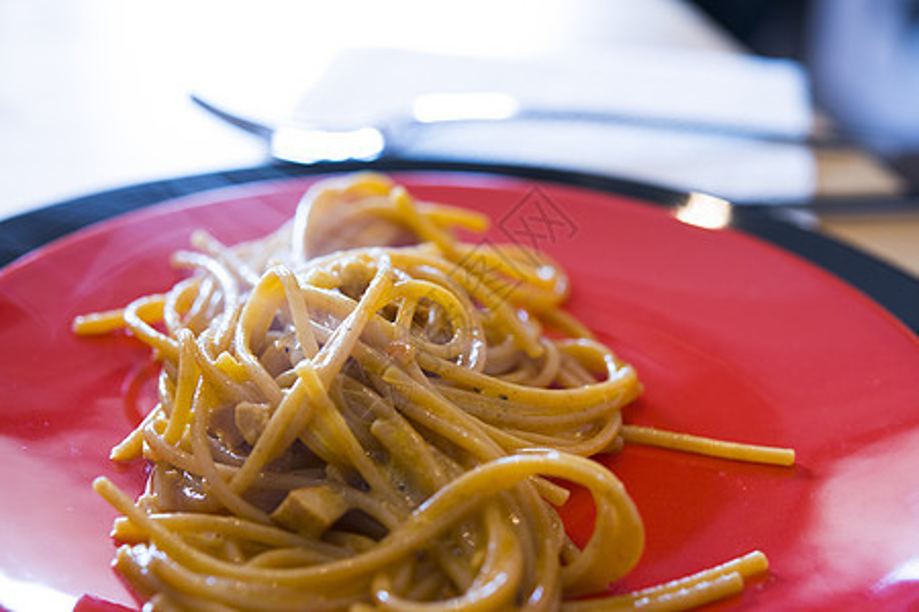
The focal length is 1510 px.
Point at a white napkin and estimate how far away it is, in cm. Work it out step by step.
Pixel: (597, 92)
Opposite edges: (311, 88), (805, 133)
Span in the image = sqrt((805 - 311)**2 + (133 - 88)**2) = 496 px
True span ~ 18.0 cm
Depth = focal length * true span / span in the image = 1510 * 18.0 / 496 = 54.8 cm
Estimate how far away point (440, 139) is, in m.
0.51
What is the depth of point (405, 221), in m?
0.42
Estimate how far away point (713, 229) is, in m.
0.42
